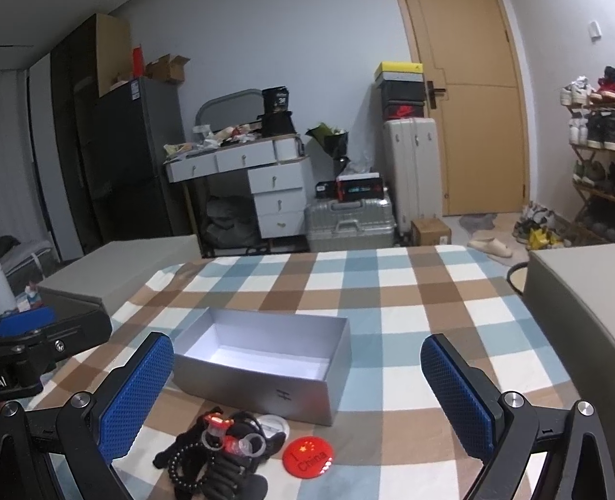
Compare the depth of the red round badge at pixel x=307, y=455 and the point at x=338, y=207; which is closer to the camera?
the red round badge at pixel x=307, y=455
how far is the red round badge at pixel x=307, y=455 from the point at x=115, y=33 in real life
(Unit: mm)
around 3101 millimetres
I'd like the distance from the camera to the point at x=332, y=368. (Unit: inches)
around 9.4 inches
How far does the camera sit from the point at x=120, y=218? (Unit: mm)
around 2090 millimetres
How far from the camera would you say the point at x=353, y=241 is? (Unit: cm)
around 155.7 centimetres
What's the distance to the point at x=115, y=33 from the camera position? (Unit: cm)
around 170.1 centimetres
